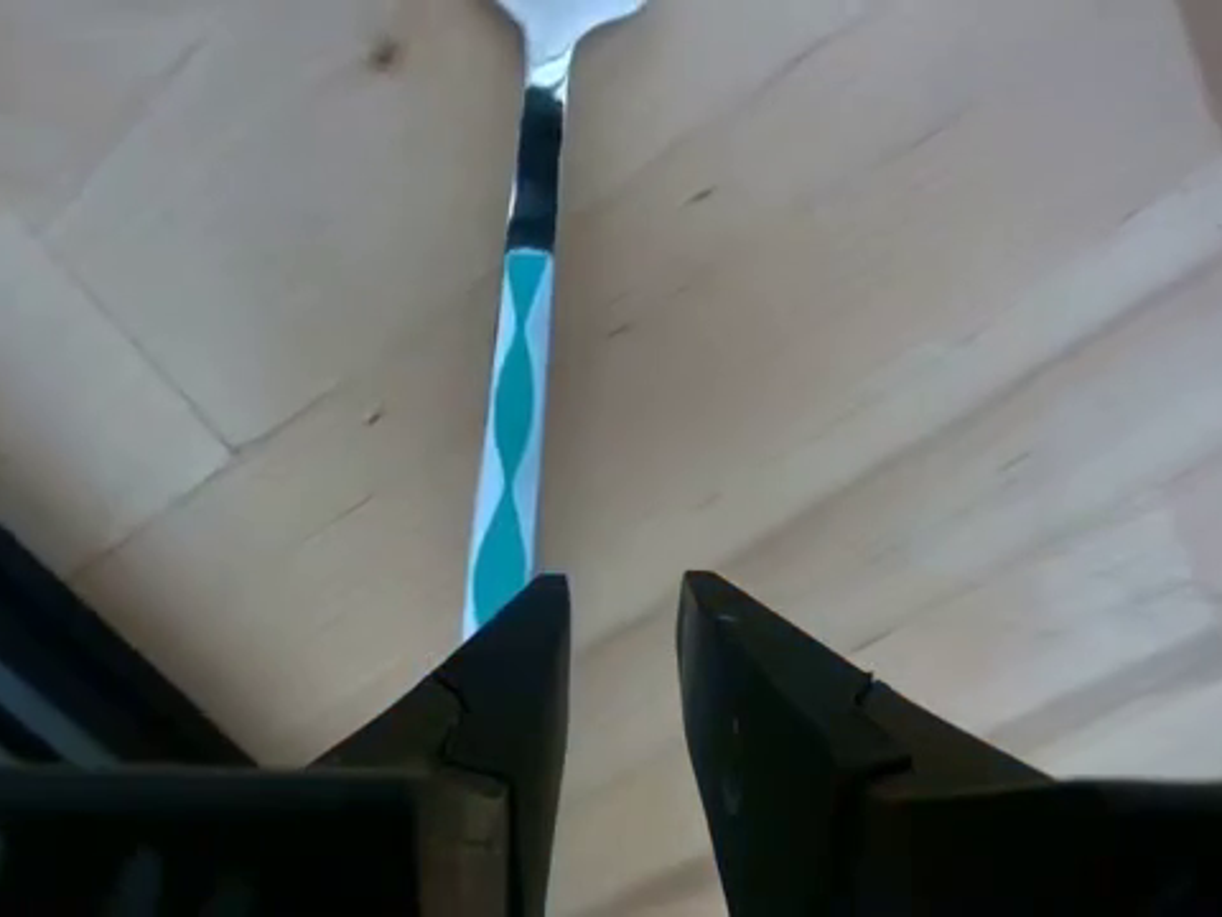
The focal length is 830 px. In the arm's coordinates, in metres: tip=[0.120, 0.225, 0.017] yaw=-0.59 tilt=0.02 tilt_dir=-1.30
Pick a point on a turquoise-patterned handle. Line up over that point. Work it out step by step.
Turquoise-patterned handle: pixel (507, 482)
Where the gripper would land: (609, 510)
Error right in the picture ≈ -0.017 m
Error up in the picture ≈ 0.007 m
Picture right, in the arm's axes = (cos(yaw), sin(yaw)) = (cos(-0.59), sin(-0.59)) = (0.831, -0.556)
Picture up, in the arm's axes = (-sin(yaw), cos(yaw)) = (0.556, 0.831)
Move = error right × picture right + error up × picture up = -0.017 × (0.831, -0.556) + 0.007 × (0.556, 0.831) = (-0.010, 0.015) m
Goal = tip + move = (0.120, 0.225) + (-0.010, 0.015) = (0.110, 0.240) m
Distance to move = √((-0.010)² + 0.015²) = 0.018 m
Lined up before moving (within 0.02 m)? 0.018 < 0.02, so yes
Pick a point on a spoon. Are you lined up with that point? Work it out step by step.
Spoon: pixel (497, 548)
Where the gripper would land: (609, 510)
Error right in the picture ≈ -0.019 m
Error up in the picture ≈ -0.004 m
Picture right, in the arm's axes = (cos(yaw), sin(yaw)) = (cos(-0.59), sin(-0.59)) = (0.831, -0.556)
Picture up, in the arm's axes = (-sin(yaw), cos(yaw)) = (0.556, 0.831)
Move = error right × picture right + error up × picture up = -0.019 × (0.831, -0.556) + (-0.004) × (0.556, 0.831) = (-0.018, 0.007) m
Goal = tip + move = (0.120, 0.225) + (-0.018, 0.007) = (0.102, 0.232) m
Distance to move = √((-0.018)² + 0.007²) = 0.019 m
Lined up (within 0.02 m)? 0.019 < 0.02, so yes
